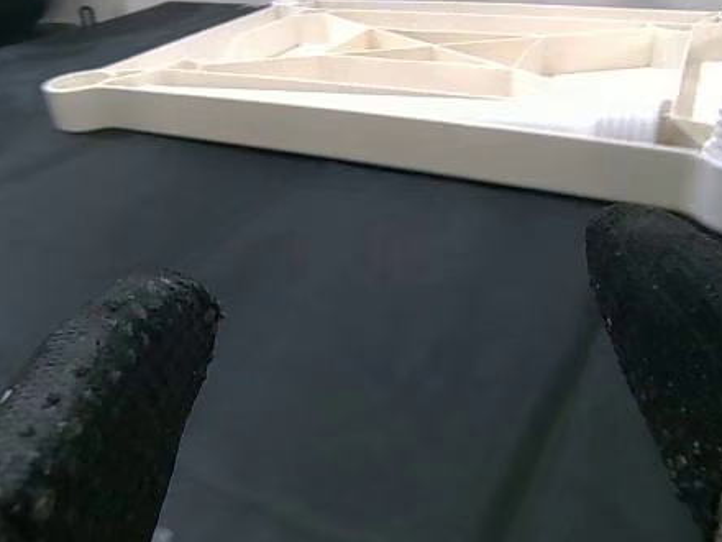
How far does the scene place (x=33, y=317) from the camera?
28.2 centimetres

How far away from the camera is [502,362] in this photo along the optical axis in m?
0.239

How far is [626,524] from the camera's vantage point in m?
0.178

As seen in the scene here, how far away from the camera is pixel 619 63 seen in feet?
1.688

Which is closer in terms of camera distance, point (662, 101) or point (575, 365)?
point (575, 365)

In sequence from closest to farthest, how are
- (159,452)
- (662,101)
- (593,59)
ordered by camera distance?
(159,452)
(662,101)
(593,59)

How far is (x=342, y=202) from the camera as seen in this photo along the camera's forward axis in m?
0.359

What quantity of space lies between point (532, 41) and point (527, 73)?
0.257 ft

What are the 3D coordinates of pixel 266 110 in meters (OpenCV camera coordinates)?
(-0.060, -0.104, 0.424)

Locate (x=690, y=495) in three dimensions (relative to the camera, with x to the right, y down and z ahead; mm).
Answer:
(37, 25, 75)

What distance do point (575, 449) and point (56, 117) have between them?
0.445 meters

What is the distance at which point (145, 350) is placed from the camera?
7.9 cm

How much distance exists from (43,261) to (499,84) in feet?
1.034

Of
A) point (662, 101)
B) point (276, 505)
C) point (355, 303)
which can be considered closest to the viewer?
point (276, 505)

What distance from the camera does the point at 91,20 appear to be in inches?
39.01

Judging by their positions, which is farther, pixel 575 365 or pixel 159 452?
pixel 575 365

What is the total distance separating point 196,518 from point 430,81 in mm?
370

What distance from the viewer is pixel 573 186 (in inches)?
13.54

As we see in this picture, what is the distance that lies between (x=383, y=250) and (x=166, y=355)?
23.2 centimetres

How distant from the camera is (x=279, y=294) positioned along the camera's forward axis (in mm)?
286

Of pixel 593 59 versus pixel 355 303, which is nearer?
pixel 355 303

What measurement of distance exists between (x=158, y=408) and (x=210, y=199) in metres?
0.303

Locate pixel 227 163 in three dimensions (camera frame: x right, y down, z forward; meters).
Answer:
(-0.084, -0.068, 0.417)
